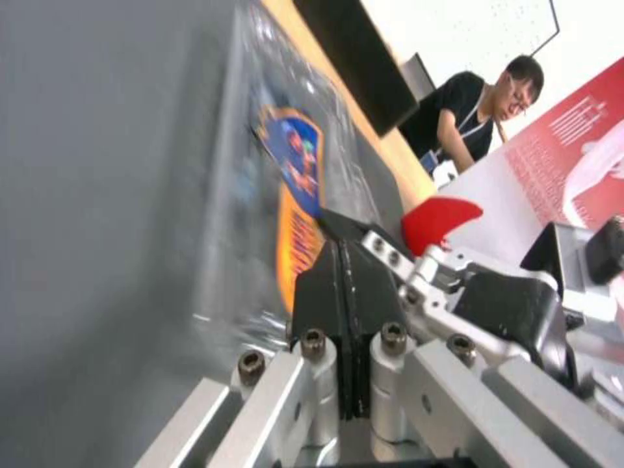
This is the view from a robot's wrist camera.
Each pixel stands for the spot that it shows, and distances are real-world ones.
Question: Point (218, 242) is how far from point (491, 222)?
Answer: My estimate is 29.2 cm.

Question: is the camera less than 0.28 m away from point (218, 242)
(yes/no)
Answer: yes

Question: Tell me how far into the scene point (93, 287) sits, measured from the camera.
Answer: Its depth is about 11.6 cm.

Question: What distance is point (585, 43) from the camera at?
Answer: The camera is 231.1 cm from point (585, 43).

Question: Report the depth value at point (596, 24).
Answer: It's roughly 225.7 cm from the lens.

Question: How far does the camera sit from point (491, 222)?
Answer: It's about 33.5 cm away.

